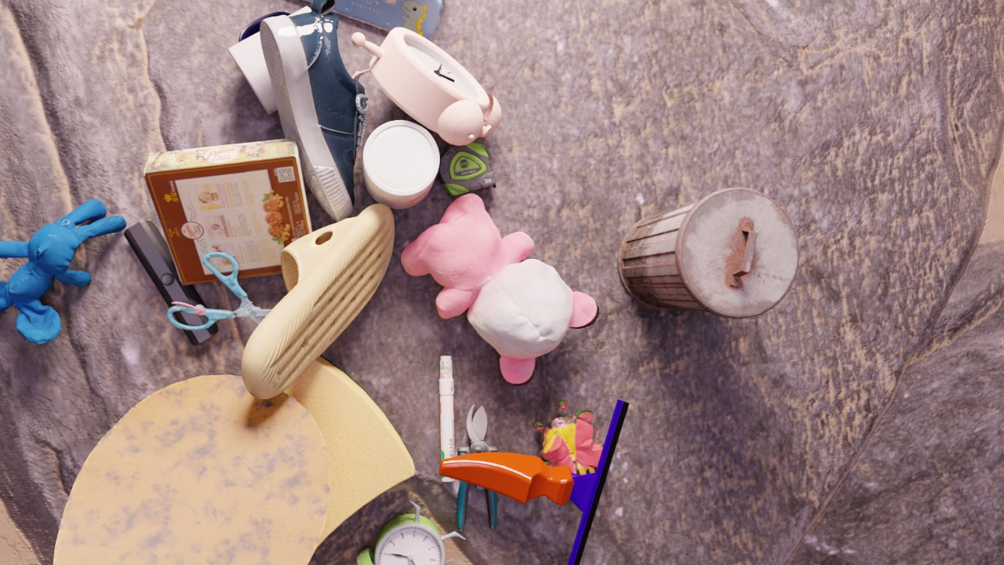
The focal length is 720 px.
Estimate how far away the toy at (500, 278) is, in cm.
82.5
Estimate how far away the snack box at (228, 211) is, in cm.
75.9
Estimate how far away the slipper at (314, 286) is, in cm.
74.8
